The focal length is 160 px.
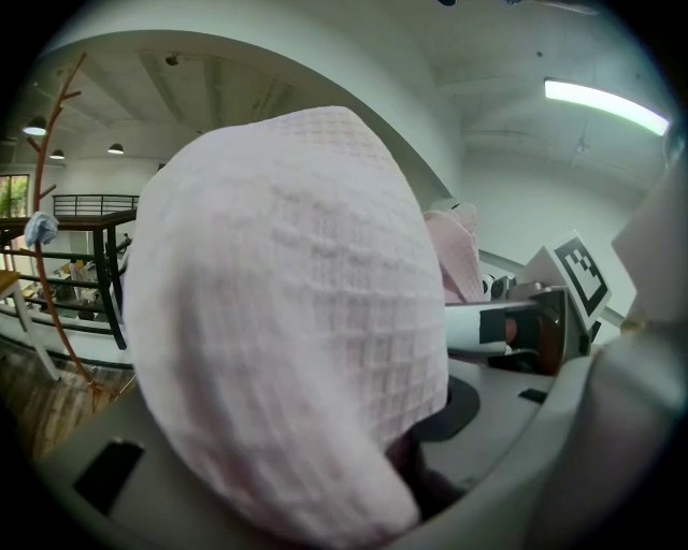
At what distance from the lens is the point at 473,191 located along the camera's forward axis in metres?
1.939

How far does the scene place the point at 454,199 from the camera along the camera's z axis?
219.5 cm

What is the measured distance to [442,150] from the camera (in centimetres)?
158.1

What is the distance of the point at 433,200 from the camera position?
255.1 cm

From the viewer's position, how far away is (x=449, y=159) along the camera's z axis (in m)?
1.730

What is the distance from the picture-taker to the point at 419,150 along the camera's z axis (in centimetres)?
137.7
